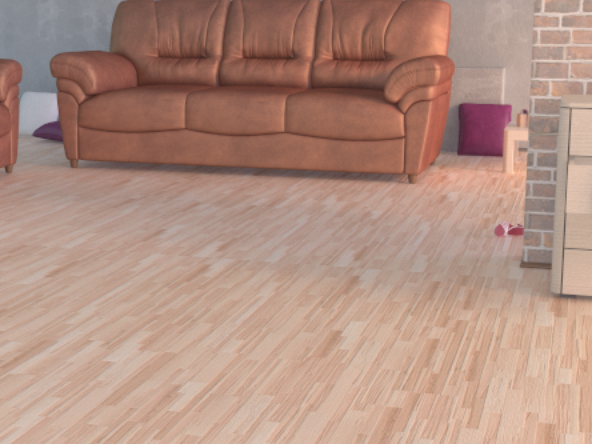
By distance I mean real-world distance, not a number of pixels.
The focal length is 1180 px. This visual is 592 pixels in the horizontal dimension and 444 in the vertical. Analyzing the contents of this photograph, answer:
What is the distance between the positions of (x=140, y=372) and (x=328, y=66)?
4169 mm

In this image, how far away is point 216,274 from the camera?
4.03 meters

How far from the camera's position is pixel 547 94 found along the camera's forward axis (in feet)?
13.5

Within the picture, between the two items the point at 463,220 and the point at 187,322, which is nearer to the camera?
the point at 187,322

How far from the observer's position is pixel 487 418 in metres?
2.66

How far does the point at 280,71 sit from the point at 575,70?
299 cm

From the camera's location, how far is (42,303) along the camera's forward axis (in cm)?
357

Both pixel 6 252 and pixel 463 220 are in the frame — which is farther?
pixel 463 220

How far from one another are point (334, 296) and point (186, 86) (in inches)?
132

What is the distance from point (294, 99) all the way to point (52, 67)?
1.40m

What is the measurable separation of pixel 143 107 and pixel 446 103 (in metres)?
1.71

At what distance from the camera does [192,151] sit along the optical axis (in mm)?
6460

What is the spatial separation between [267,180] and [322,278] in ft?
7.62

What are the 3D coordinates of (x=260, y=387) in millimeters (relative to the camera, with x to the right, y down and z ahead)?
(-85, 393, 2826)

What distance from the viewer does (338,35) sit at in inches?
271

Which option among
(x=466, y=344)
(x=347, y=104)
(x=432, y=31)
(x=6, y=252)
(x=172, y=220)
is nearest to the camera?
(x=466, y=344)

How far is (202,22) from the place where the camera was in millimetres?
7087

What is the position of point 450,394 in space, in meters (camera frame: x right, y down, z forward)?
(0.36, 0.40, 2.82)

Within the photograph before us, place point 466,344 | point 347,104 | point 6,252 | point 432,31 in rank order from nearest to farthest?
point 466,344
point 6,252
point 347,104
point 432,31

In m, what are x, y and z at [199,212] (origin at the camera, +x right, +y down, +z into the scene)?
(-0.43, -0.04, 5.24)

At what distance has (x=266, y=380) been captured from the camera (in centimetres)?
288

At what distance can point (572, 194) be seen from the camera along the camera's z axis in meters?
3.50

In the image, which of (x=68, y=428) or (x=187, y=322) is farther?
(x=187, y=322)
